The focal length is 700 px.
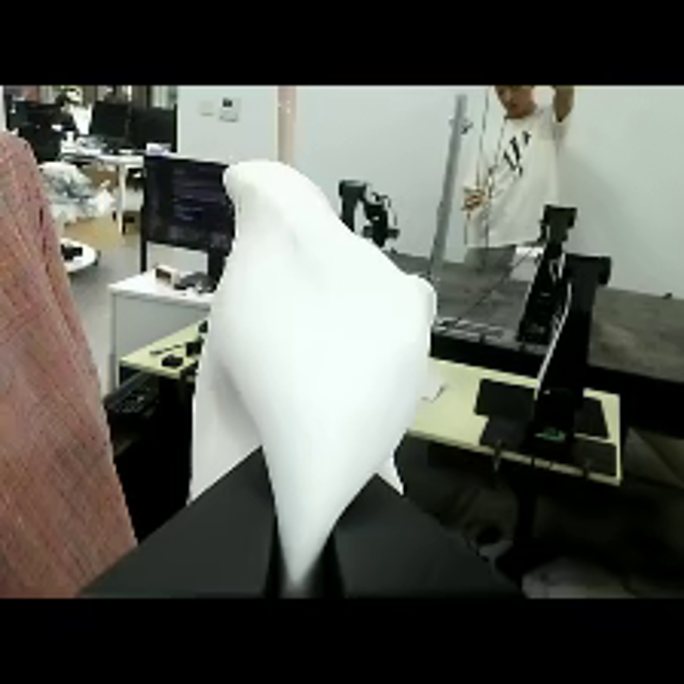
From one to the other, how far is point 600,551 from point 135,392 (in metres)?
1.469

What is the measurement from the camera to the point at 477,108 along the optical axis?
2868 millimetres

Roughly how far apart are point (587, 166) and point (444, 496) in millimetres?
1739

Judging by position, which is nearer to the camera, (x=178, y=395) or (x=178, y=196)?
(x=178, y=395)

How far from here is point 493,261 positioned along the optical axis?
2.992 meters

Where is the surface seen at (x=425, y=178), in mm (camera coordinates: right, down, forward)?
(608, -940, 3284)

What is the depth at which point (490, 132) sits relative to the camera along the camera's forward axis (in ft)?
9.438

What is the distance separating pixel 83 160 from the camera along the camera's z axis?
184.37 inches

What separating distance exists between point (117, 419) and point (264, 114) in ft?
8.531

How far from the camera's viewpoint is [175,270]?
2.500 meters

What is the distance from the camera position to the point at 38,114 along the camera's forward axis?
15.060ft

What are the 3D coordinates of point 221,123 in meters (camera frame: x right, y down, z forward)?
(-0.403, -1.370, 3.756)

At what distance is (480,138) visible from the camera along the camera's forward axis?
2.894 m

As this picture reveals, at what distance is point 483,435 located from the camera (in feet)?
4.584

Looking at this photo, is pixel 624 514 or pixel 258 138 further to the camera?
pixel 258 138

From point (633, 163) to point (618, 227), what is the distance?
0.272m

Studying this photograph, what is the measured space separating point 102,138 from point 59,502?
14.996ft

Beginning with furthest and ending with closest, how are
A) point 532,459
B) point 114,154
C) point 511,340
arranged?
point 114,154 > point 511,340 > point 532,459

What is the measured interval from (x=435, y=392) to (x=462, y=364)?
377 millimetres

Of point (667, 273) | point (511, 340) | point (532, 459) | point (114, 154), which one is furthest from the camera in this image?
point (114, 154)

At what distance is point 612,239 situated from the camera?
3138 mm

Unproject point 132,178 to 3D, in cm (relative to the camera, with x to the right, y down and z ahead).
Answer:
(-110.2, -134.9, 471.4)

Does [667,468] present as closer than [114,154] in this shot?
Yes
